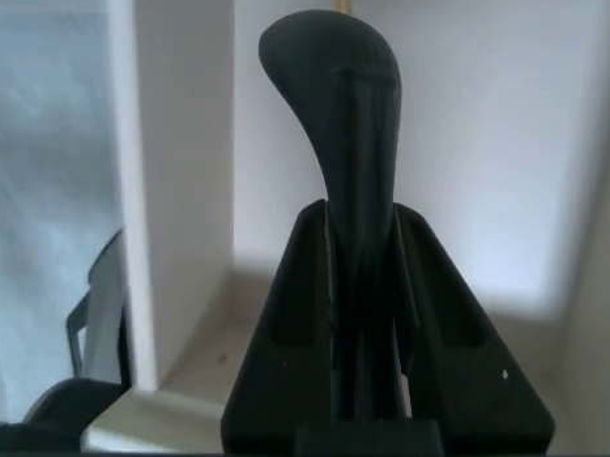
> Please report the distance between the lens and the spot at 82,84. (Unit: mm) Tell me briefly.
941 mm, roughly.
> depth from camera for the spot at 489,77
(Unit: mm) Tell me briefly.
Close to 363 mm.
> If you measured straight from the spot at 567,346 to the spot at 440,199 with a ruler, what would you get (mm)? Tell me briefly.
Just about 176 mm.
